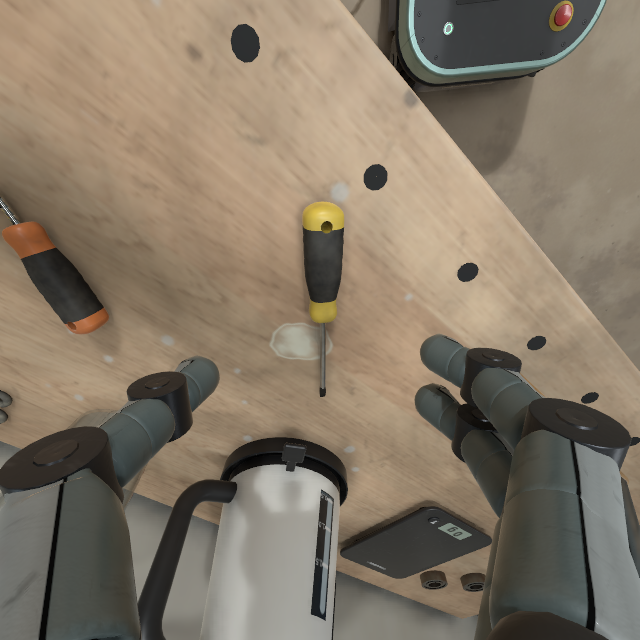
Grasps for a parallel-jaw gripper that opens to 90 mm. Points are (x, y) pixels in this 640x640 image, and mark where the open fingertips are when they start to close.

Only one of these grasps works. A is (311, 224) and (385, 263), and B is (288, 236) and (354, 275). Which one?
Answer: B

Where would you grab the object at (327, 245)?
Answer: [[292, 263], [353, 264]]

